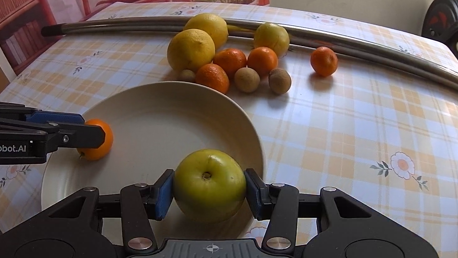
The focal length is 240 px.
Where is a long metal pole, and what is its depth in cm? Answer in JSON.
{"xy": [362, 44], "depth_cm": 26.0}
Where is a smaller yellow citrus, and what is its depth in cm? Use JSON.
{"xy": [214, 29], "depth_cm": 28.9}
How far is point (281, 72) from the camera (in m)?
0.238
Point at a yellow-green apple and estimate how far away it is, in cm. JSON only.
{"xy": [209, 184], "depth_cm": 11.7}
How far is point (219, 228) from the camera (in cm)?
13.6
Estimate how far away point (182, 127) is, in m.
0.227
